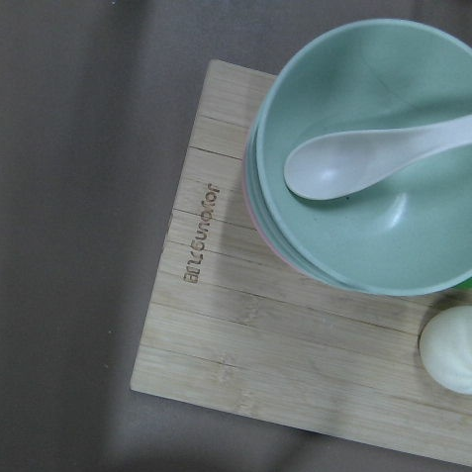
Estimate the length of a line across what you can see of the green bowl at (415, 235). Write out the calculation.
Real span ≈ 13.4 cm
Edge pixels: (387, 20), (387, 294)
Span in pixels = 294 - 20 = 274 px
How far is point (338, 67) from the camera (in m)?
0.243
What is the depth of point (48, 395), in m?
0.335
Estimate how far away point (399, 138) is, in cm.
24.4
